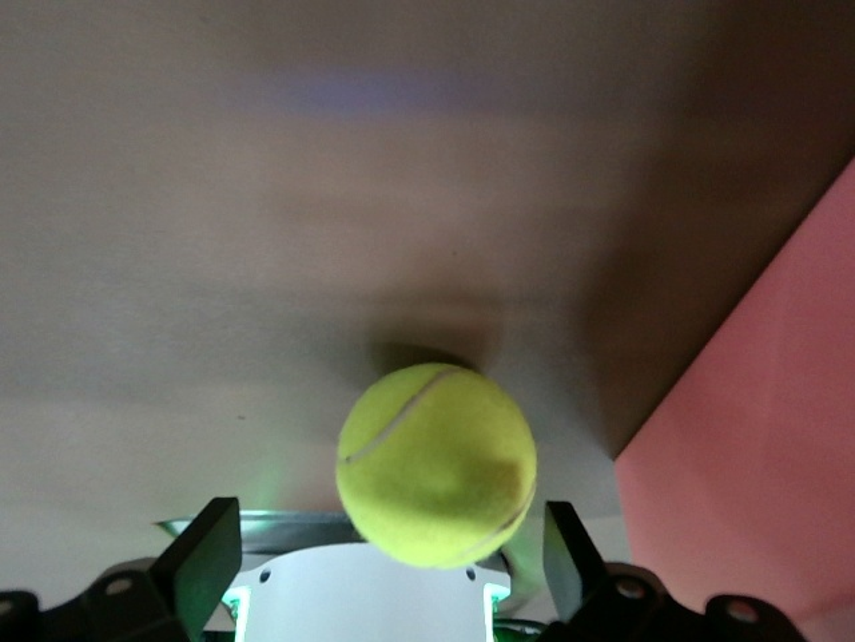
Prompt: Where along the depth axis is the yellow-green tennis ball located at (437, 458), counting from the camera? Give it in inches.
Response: 5.9 in

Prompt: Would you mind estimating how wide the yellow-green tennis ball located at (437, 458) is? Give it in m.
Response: 0.061 m

